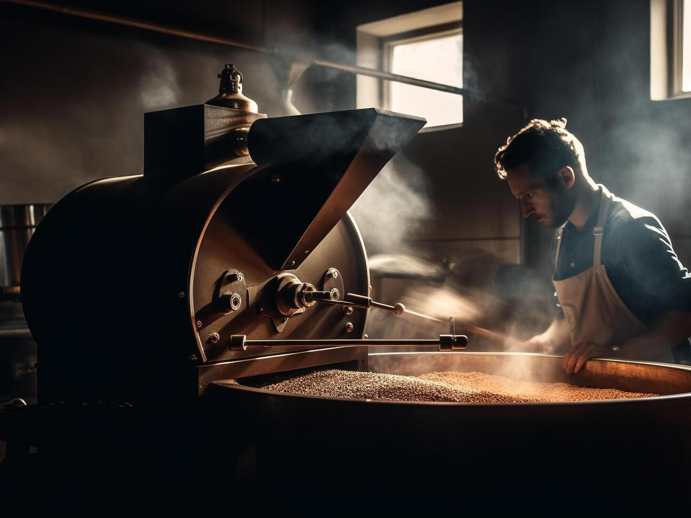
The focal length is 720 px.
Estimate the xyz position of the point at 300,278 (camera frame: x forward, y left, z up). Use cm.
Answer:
(188, 12, -5)

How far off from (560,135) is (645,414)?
1.57 m

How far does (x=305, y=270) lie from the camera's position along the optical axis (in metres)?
1.89

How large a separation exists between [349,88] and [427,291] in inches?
77.5

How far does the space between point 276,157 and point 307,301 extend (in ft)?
1.18

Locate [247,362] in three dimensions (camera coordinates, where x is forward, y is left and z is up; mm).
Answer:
(1742, 233, -247)

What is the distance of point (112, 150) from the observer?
4923mm

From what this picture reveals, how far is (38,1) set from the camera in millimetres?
3613

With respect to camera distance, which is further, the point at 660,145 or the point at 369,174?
the point at 660,145

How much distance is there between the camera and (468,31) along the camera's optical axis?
5.24 m

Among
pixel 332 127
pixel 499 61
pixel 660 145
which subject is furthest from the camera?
pixel 499 61

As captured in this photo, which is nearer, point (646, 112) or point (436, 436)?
point (436, 436)

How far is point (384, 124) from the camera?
1.59m

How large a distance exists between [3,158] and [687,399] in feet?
13.8

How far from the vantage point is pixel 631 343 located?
2351 millimetres

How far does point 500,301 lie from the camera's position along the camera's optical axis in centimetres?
472

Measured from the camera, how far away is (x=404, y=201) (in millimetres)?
5990

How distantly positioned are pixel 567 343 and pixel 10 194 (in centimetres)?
340

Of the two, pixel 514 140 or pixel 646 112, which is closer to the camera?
pixel 514 140

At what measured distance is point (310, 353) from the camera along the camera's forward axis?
6.24ft

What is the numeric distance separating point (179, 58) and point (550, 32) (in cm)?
263

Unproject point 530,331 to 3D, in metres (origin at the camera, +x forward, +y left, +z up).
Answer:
(4.53, -1.17, -0.46)

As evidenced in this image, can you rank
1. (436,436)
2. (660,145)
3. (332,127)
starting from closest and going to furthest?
(436,436), (332,127), (660,145)
